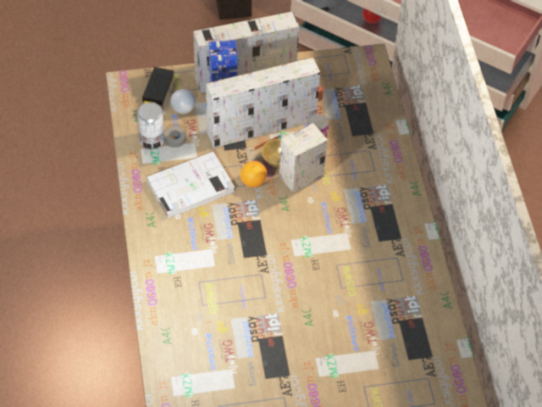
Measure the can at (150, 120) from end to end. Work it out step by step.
True size ≈ 12.9 cm
Endpoints: (148, 102), (153, 148)
Size in the image = √((153 - 148)² + (148 - 102)²) = 46 px
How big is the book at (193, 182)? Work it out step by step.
True size ≈ 19.1 cm
Endpoints: (156, 197), (223, 171)
Size in the image = √((223 - 156)² + (197 - 171)²) = 72 px
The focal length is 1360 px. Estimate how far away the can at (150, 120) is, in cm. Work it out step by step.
Depth = focal length · true size / size in the image = 1360 · 12.9 / 46 = 381.4 cm
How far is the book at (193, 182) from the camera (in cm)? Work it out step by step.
Depth = focal length · true size / size in the image = 1360 · 19.1 / 72 = 360.8 cm
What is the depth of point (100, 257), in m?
4.535
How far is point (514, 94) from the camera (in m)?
4.764
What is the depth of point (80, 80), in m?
4.992
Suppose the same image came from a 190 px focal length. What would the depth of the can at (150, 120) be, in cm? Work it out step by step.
Depth = focal length · true size / size in the image = 190 · 12.9 / 46 = 53.3 cm
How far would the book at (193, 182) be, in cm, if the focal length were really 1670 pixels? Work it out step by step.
Depth = focal length · true size / size in the image = 1670 · 19.1 / 72 = 443.0 cm
